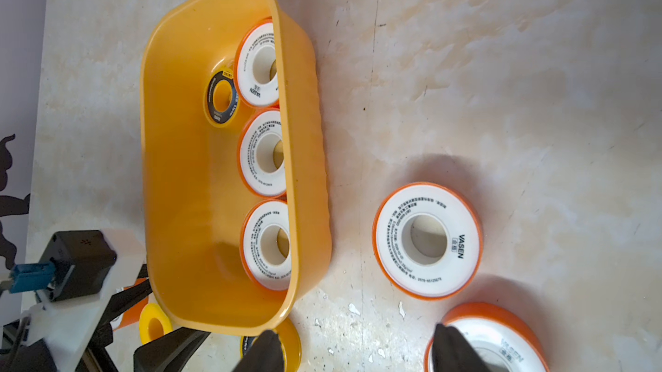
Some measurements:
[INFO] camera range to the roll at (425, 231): 22.8 centimetres
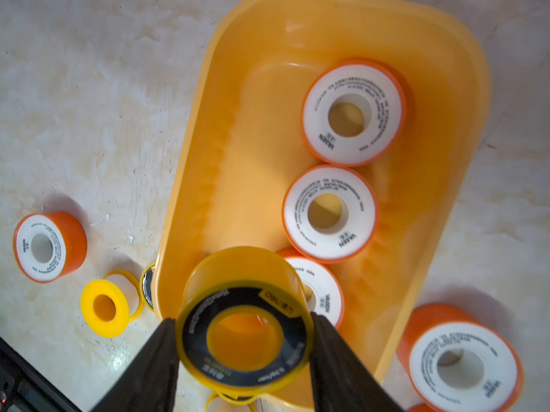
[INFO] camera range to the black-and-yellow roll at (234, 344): 9.9 centimetres
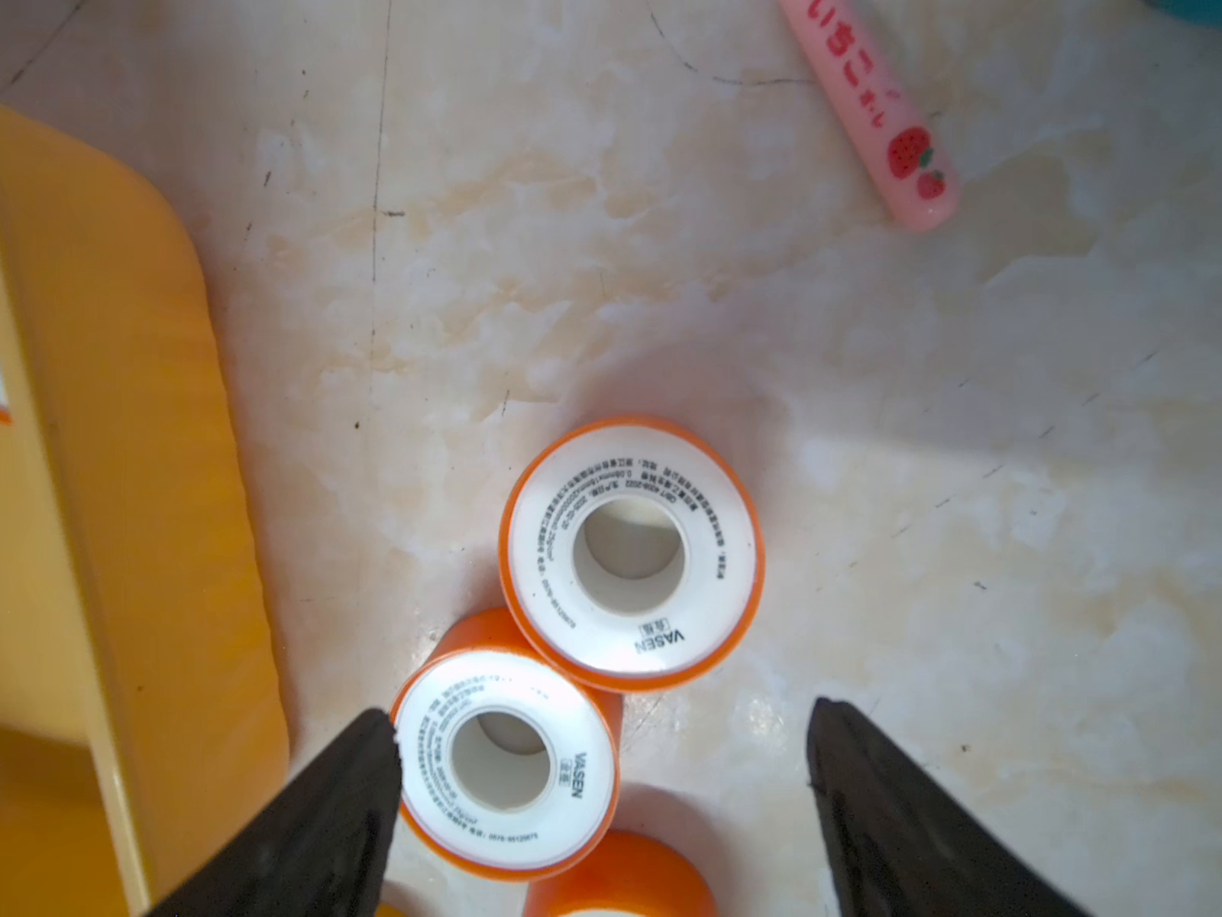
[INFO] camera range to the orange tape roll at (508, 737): 17.7 centimetres
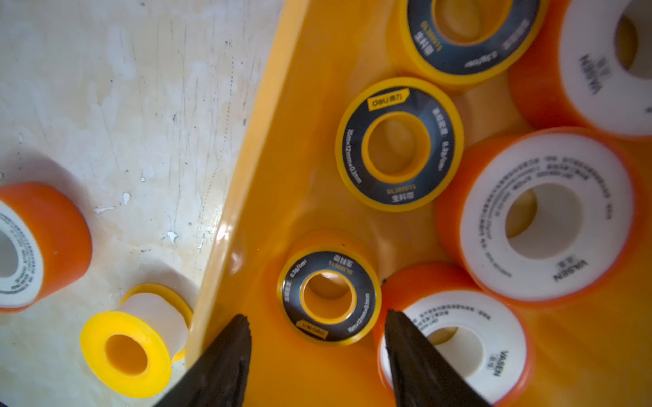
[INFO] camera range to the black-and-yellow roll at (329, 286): 13.6 centimetres
